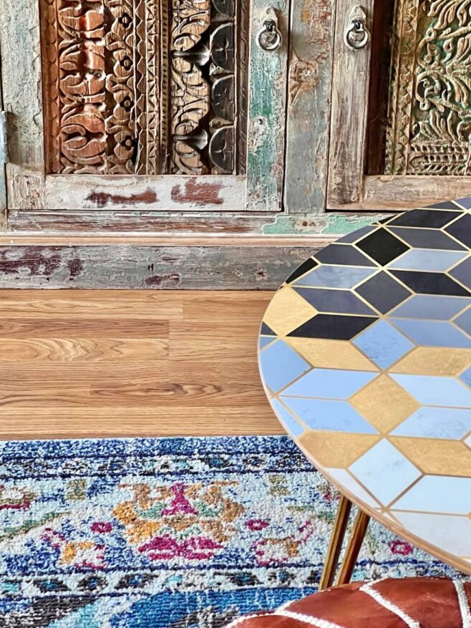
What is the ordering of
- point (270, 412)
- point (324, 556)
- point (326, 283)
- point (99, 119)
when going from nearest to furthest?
point (326, 283) < point (324, 556) < point (270, 412) < point (99, 119)

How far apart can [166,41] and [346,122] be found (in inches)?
18.7

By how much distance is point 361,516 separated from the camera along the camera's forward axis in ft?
3.47

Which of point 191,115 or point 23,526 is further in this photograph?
point 191,115

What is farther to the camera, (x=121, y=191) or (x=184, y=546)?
(x=121, y=191)

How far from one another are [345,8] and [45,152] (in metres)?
0.80

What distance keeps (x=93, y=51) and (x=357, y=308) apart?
1339 millimetres

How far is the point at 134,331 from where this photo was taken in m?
2.15

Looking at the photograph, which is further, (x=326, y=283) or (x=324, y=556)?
(x=324, y=556)

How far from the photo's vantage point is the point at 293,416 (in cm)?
89

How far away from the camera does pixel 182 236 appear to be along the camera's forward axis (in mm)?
2318

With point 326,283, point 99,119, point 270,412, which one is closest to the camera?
point 326,283

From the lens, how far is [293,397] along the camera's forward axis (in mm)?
917

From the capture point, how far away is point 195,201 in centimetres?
228

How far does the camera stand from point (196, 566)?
1450mm

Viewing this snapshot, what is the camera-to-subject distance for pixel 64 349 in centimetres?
207

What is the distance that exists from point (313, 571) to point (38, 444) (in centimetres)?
60

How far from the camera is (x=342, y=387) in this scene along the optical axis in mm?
929

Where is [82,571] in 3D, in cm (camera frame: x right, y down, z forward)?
(-24, 40, 143)

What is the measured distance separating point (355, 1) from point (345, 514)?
54.9 inches

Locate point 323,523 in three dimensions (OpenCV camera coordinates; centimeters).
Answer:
(15, 35, 154)

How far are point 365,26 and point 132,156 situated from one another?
0.64 m

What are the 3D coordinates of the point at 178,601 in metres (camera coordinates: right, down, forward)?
(-0.09, 0.44, 1.38)
